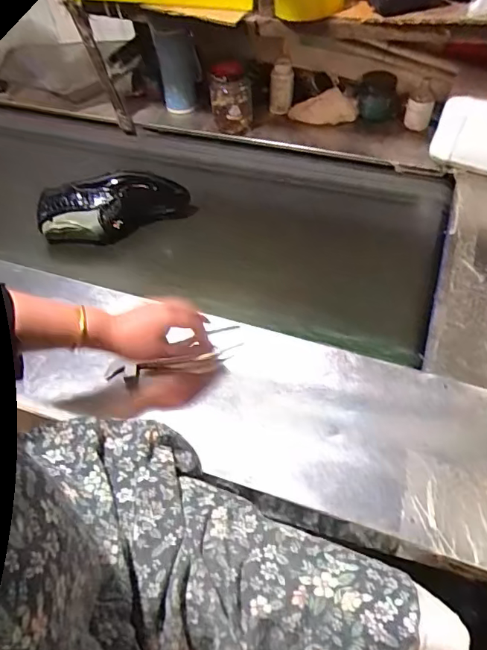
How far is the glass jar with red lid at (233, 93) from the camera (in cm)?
103.7
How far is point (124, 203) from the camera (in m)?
0.857
